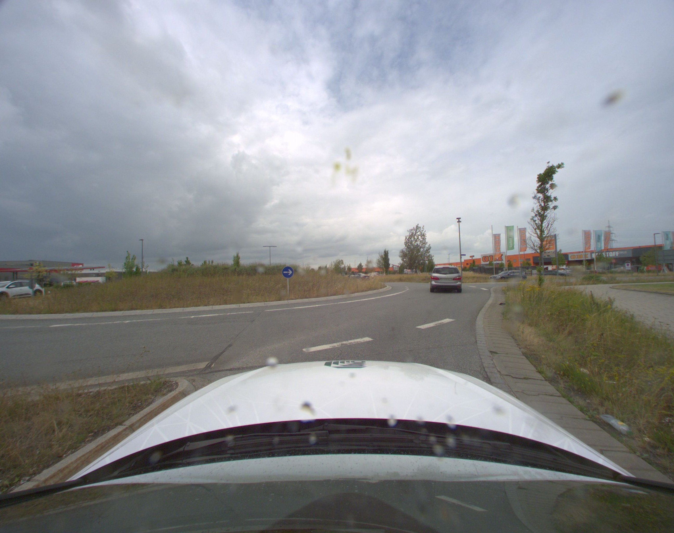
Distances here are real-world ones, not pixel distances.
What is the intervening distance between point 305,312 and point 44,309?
425 inches

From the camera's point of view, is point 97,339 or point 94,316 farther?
point 94,316

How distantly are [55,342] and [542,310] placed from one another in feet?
38.8

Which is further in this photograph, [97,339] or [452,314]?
[452,314]

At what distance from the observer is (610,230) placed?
5440 centimetres

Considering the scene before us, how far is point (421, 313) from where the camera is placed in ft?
25.6

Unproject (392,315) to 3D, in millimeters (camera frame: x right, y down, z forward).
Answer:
(1553, 1499, 7658)

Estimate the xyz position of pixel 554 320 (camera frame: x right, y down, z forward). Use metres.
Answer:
(5.10, 1.31, 6.04)

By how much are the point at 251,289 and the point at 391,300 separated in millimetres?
7570

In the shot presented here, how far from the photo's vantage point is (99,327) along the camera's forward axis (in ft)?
23.4

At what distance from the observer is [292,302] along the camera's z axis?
1126cm

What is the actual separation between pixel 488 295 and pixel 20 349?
1555 centimetres

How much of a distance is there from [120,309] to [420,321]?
1110 centimetres

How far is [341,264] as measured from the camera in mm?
76755

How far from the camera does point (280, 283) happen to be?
14.6m

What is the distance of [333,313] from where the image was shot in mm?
8248

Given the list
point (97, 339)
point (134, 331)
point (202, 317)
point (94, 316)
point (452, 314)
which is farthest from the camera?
point (94, 316)

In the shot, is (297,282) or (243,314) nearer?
(243,314)

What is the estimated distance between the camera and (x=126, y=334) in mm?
6201

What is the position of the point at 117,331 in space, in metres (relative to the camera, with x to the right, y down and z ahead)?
(-5.69, 1.67, 6.39)

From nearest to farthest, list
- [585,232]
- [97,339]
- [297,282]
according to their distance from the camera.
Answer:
[97,339] < [297,282] < [585,232]

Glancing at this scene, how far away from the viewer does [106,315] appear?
9133mm

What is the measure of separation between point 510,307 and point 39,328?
1432 cm
